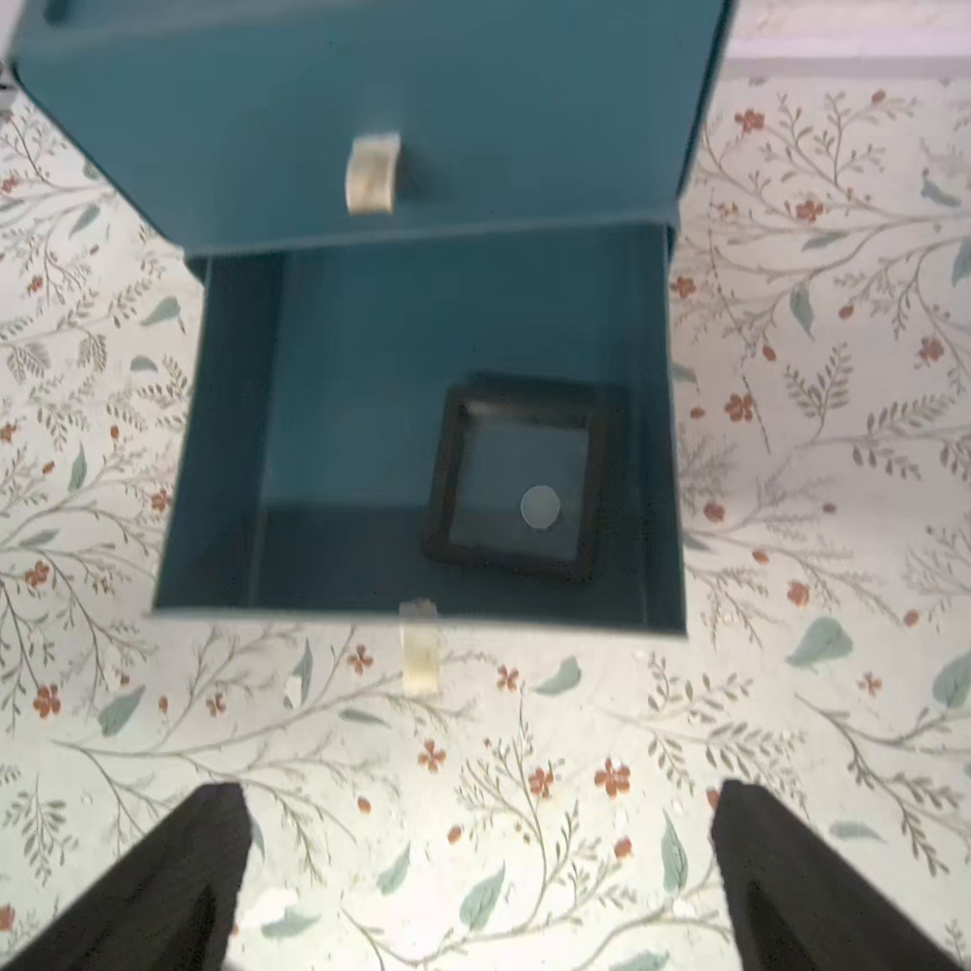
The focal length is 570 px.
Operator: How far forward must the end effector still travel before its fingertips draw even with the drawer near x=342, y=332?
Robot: 8.8 in
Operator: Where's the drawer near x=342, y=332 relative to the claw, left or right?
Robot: Left
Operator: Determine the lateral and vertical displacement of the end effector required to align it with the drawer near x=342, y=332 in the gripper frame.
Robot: 2.8 in to the left / 1.2 in up
